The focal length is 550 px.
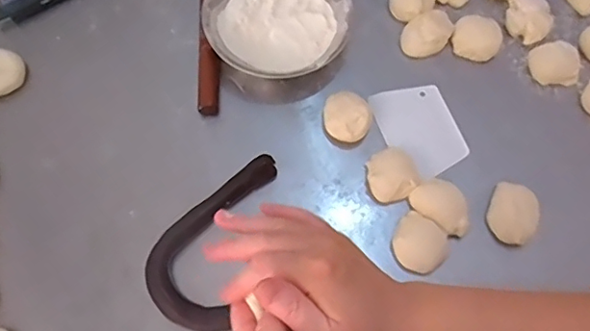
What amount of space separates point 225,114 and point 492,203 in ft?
1.140

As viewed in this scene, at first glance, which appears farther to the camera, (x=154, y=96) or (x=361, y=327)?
(x=154, y=96)

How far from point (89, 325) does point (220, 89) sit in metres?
0.321

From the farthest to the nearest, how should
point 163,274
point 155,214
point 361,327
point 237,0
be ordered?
1. point 237,0
2. point 155,214
3. point 163,274
4. point 361,327

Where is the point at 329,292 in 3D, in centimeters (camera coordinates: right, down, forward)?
(2.3, 8.3, 36.2)

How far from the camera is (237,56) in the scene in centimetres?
71.5

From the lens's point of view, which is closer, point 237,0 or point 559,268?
point 559,268

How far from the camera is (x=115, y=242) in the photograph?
647 millimetres

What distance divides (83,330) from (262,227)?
0.323 metres

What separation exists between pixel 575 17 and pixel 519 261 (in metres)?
0.353

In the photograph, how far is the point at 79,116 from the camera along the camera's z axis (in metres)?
0.711

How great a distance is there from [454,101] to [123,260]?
45.1cm

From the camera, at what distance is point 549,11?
722 mm

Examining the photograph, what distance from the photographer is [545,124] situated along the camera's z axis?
0.685 metres

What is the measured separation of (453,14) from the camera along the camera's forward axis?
29.35 inches

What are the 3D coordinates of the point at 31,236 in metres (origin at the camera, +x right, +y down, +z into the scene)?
(-0.311, 0.083, 0.650)

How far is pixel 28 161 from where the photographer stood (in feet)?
2.255

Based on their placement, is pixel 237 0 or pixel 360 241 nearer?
pixel 360 241

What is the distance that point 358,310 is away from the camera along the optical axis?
1.191 feet

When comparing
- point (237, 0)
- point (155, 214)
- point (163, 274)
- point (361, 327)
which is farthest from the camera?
point (237, 0)

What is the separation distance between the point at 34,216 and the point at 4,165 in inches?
3.22

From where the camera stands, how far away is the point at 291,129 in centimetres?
70.4

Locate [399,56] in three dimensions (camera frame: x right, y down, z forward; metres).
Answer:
(0.141, -0.147, 0.733)
